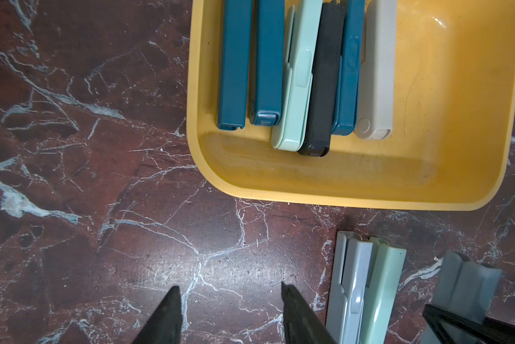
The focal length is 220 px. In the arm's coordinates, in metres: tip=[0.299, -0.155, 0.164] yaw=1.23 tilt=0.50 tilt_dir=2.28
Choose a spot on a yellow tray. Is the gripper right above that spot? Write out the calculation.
Yellow tray: pixel (437, 166)
Spot straight below the gripper: (196, 214)
Gap right in the picture ≈ 0.324 m
Gap up in the picture ≈ 0.046 m
Picture right, in the arm's axes = (cos(yaw), sin(yaw)) = (cos(1.23), sin(1.23)) = (0.334, 0.942)
Picture up, in the arm's axes = (-sin(yaw), cos(yaw)) = (-0.942, 0.334)
Move = gap right × picture right + gap up × picture up = 0.324 × (0.334, 0.942) + 0.046 × (-0.942, 0.334) = (0.065, 0.321) m
Goal = tip + move = (0.299, -0.155) + (0.065, 0.321) = (0.364, 0.166) m
Distance to move = √(0.065² + 0.321²) = 0.328 m
Lined up (within 0.02 m)? 0.328 ≥ 0.02, so no
